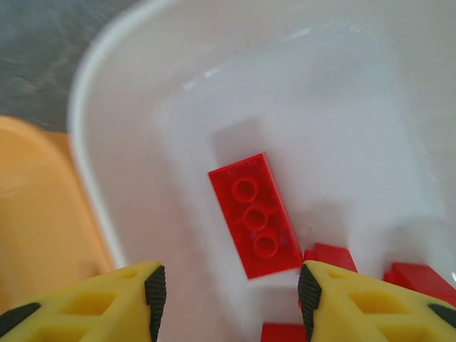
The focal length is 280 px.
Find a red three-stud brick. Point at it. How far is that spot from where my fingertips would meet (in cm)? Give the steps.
Where the fingertips would meet: at (232, 273), depth ≈ 9.3 cm
Red three-stud brick: at (255, 214), depth ≈ 15.3 cm
Forward = object depth - fingertip depth = 15.3 - 9.3 = 6.0 cm
Right of the fingertips ≈ 1.3 cm
Down from the fingertips ≈ -1.0 cm
Straight-line distance = sqrt(forward^2 + right^2 + down^2) = sqrt(6.0^2 + 1.3^2 + (-1.0)^2) = 6.2 cm
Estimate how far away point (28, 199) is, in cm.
20.4
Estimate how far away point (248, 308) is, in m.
0.180
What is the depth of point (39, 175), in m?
0.197
